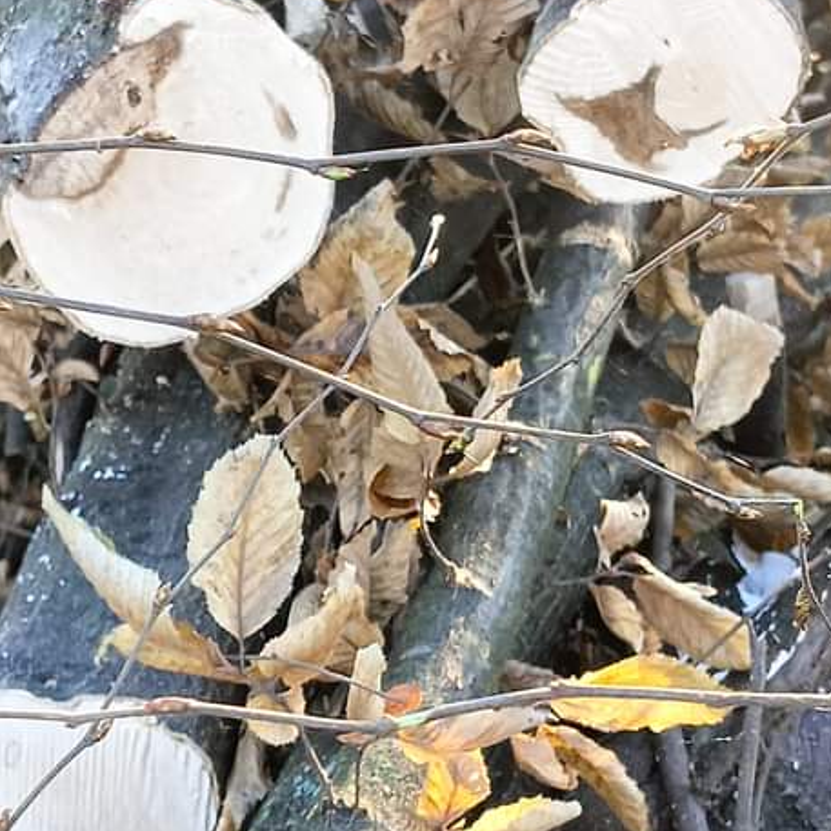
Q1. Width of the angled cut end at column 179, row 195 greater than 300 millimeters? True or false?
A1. false

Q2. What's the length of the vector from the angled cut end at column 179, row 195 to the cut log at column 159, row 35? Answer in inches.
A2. 2.3

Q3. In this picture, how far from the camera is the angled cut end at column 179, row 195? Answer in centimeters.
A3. 75.9

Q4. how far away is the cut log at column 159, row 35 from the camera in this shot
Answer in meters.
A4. 0.746

